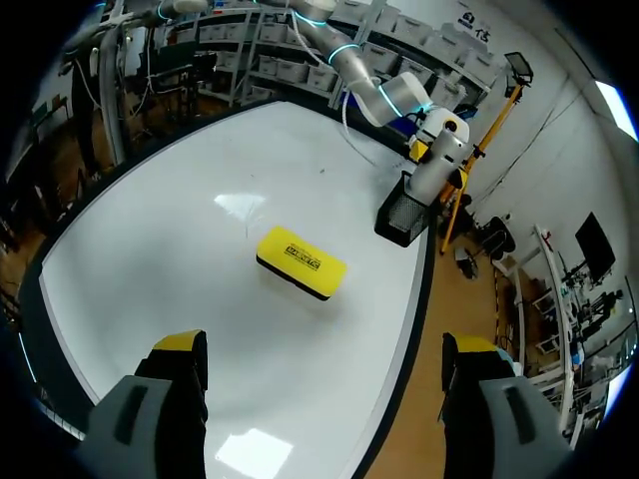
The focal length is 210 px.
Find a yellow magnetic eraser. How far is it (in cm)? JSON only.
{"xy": [285, 253], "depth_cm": 25.3}
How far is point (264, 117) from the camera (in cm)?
51.1
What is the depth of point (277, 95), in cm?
194.0
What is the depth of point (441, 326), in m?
1.24
